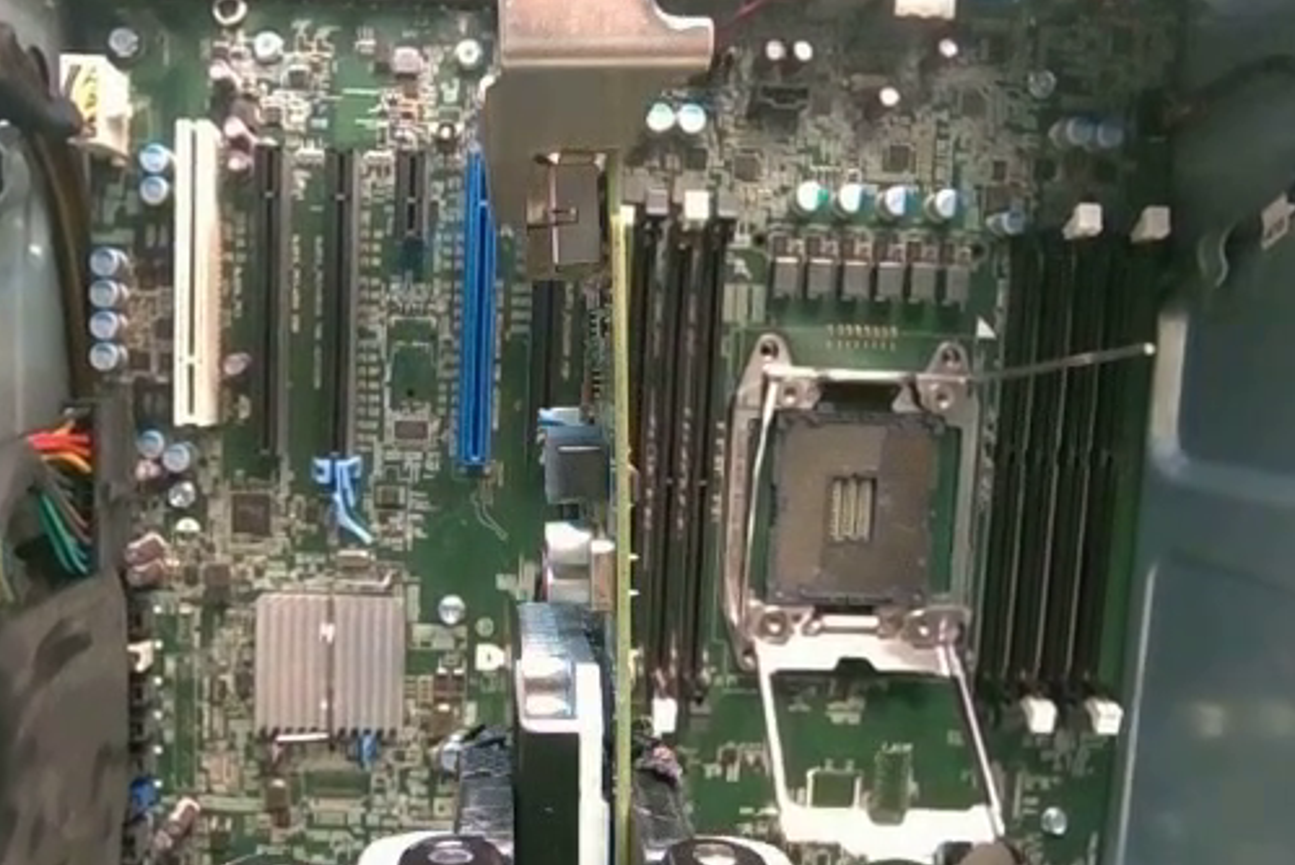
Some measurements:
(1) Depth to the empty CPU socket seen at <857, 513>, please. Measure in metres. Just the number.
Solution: 0.313
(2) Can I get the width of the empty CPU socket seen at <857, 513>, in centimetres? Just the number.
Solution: 5.0
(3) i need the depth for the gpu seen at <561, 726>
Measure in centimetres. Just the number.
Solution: 12.6
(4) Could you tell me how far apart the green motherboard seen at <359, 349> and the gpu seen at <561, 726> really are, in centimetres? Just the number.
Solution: 19.8
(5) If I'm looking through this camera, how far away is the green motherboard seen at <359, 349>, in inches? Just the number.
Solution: 12.0
